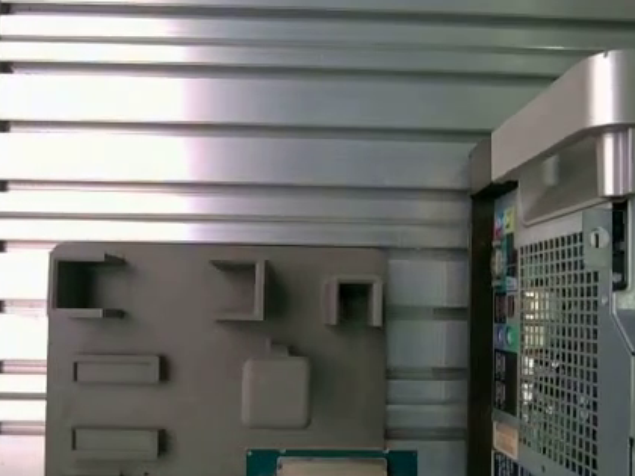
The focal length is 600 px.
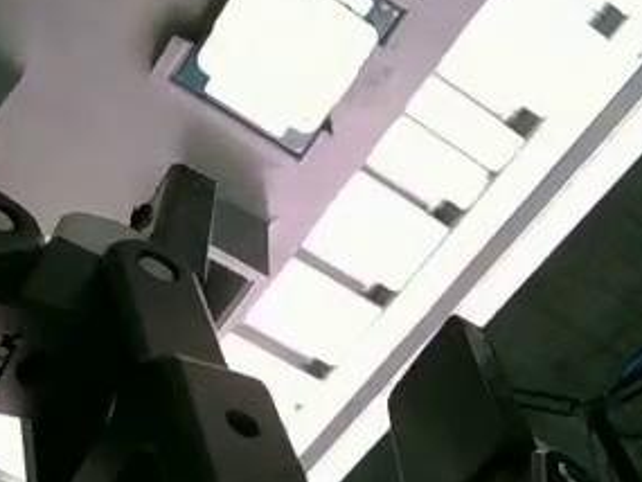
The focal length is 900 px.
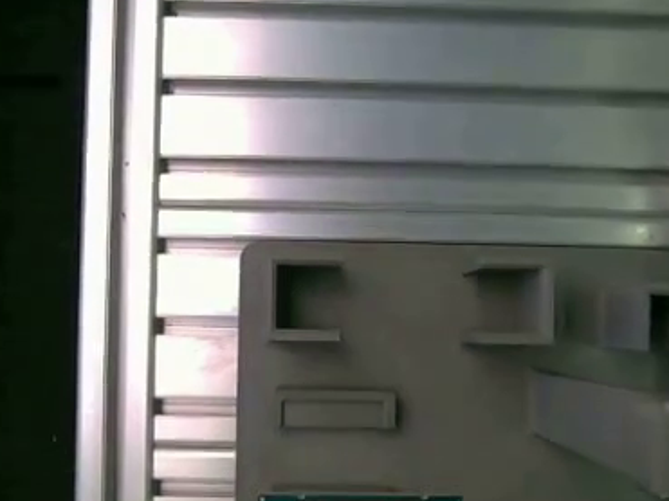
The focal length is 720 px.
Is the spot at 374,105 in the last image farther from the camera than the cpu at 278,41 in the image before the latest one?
Yes
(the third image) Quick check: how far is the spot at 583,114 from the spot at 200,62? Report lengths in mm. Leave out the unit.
194
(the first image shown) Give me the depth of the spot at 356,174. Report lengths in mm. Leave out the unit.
405
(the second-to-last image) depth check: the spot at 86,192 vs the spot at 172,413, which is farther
spot at 86,192
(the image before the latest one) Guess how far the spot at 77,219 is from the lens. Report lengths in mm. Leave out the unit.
128
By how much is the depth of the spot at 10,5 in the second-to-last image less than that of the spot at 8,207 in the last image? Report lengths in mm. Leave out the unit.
897
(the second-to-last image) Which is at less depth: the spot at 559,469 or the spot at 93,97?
spot at 559,469
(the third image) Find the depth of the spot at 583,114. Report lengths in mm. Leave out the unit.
369
